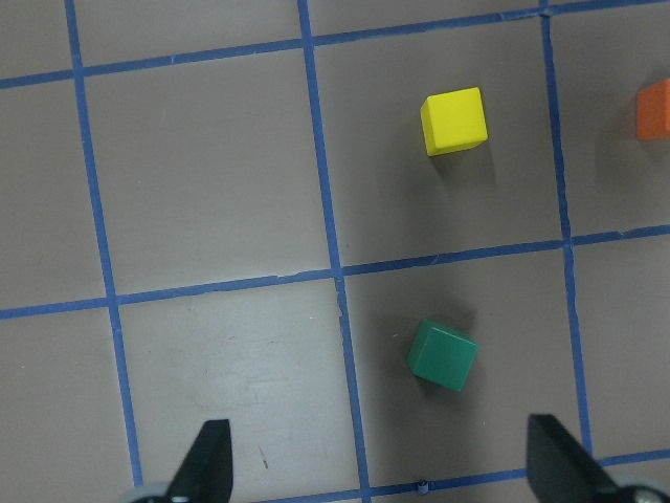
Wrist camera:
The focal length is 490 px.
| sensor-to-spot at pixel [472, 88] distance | 445 mm |
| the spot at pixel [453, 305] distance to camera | 503 mm |
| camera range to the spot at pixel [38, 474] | 511 mm |
